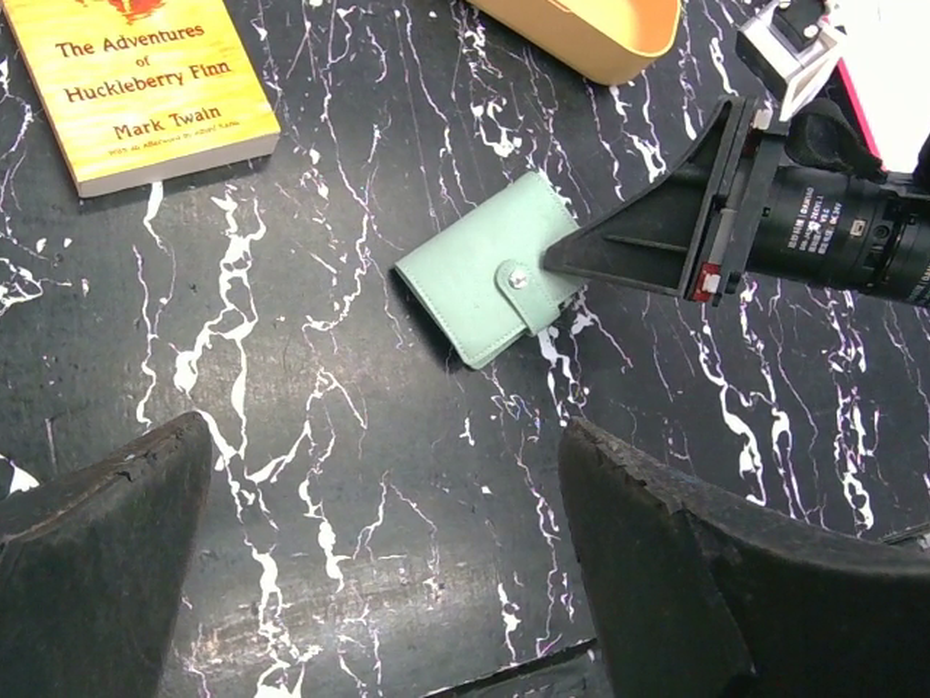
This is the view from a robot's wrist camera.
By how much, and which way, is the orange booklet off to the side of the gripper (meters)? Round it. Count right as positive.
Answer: -0.12
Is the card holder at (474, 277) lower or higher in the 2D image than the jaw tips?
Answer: higher
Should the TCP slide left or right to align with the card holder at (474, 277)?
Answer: right
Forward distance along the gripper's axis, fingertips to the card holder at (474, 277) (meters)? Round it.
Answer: 0.18
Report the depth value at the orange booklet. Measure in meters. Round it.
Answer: 0.32
